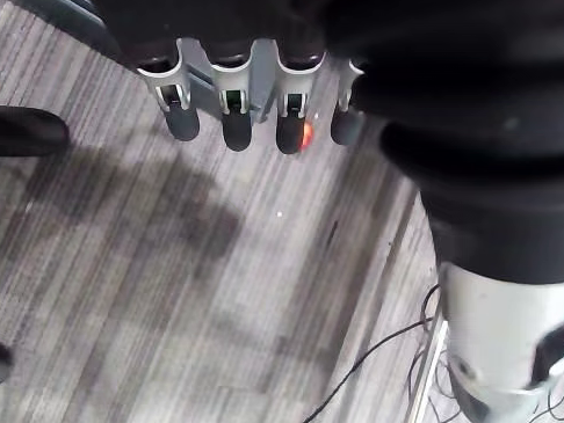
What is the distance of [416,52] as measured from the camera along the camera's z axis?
0.199 feet

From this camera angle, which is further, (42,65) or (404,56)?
(42,65)

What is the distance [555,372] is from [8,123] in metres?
0.604

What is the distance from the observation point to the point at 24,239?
0.516 meters

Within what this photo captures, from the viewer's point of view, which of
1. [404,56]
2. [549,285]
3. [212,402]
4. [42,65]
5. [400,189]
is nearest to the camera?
[404,56]

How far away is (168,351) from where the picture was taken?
60.6cm

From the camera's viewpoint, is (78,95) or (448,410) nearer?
(78,95)

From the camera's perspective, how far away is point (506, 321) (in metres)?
0.099

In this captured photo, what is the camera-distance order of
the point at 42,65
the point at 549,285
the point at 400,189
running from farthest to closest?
the point at 400,189
the point at 42,65
the point at 549,285

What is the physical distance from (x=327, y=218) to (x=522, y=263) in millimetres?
649

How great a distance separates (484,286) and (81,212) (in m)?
0.589

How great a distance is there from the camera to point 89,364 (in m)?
0.555

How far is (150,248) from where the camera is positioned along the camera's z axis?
1.941ft

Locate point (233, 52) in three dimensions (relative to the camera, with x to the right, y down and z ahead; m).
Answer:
(-0.017, -0.055, 0.125)

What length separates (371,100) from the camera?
0.071 meters

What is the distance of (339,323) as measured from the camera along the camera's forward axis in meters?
0.753

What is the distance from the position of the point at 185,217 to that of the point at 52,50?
1.009 feet

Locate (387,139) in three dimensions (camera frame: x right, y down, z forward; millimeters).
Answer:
(22, -15, 76)

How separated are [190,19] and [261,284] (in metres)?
0.619

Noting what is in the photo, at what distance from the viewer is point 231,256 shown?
2.124 feet

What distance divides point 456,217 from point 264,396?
72.0 cm

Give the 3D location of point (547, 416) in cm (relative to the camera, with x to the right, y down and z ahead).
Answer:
(83.4, 64.6, 108.7)
